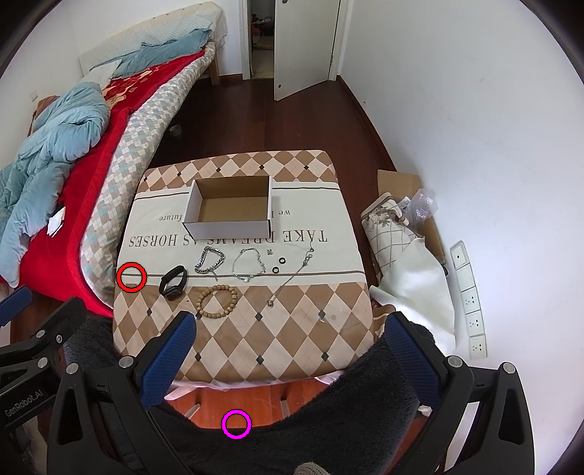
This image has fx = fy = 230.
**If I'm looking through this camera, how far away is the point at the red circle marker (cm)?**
Judging by eye, the point at the red circle marker is 42.5cm from the camera.

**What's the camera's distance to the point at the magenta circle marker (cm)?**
The z-distance from the camera to the point at the magenta circle marker is 63.9cm.

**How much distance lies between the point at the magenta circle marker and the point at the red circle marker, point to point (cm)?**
The distance separating the point at the magenta circle marker and the point at the red circle marker is roughly 65.0cm.

